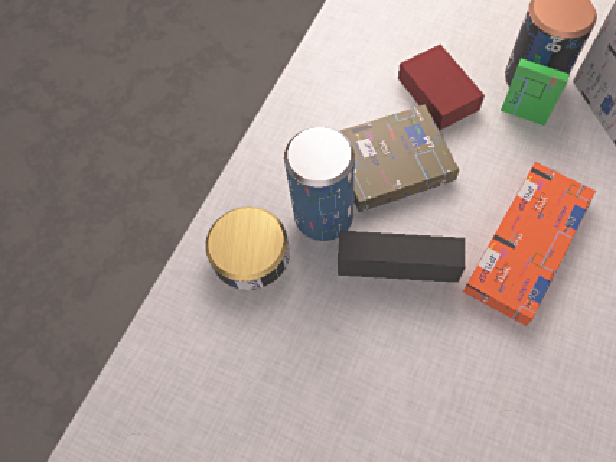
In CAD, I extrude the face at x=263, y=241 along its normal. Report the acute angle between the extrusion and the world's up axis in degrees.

0

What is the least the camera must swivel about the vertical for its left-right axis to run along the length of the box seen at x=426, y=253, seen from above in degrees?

5

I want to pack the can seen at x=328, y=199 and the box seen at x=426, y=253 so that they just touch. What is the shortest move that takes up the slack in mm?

10

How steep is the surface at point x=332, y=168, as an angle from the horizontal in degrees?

1

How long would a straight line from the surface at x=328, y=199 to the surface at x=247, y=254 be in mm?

106

